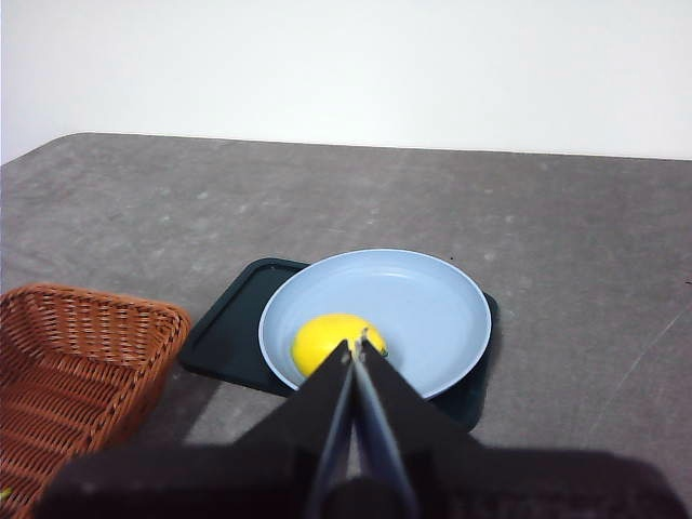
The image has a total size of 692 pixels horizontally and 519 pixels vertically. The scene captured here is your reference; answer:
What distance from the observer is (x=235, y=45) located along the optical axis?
2.546 ft

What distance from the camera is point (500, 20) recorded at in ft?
2.119

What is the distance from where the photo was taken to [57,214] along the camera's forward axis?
70.0 centimetres

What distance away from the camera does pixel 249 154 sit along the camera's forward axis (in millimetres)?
820

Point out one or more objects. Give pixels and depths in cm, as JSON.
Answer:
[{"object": "bright-yellow lemon", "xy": [321, 338], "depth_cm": 36.9}, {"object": "flat black tray", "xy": [222, 336], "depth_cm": 45.8}, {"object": "brown wicker basket", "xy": [65, 346], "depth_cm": 44.8}, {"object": "light-blue plate", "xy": [422, 314], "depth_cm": 44.9}]

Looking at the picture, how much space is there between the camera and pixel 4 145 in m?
1.050

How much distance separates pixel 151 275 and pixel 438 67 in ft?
1.576

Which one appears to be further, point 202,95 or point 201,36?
point 202,95

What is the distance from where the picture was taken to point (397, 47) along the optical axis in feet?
2.311

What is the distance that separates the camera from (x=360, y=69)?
2.420ft

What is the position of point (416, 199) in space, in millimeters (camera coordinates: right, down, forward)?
(83, -78, 649)

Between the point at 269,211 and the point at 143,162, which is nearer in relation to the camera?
the point at 269,211

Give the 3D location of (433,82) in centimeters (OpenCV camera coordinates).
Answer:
(11.5, -25.8, 71.8)

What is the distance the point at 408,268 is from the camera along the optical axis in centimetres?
48.7

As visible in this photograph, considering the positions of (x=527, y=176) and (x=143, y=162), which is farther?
(x=143, y=162)

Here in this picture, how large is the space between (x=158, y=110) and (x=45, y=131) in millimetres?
291

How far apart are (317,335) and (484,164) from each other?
0.451m

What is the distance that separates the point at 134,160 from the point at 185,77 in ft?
0.546
